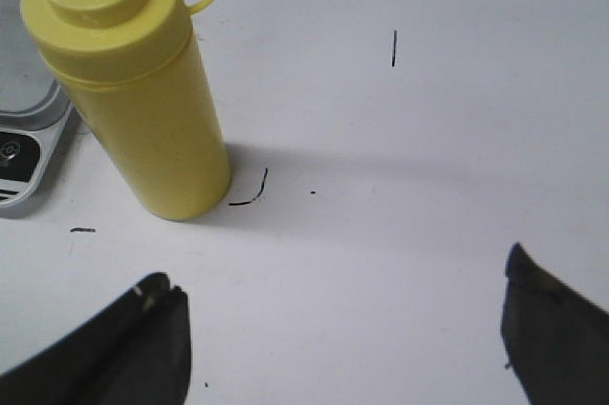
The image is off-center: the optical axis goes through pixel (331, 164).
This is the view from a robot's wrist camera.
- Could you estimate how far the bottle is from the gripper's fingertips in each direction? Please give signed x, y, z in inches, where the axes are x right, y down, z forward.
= [-3.5, -3.5, 3.1]
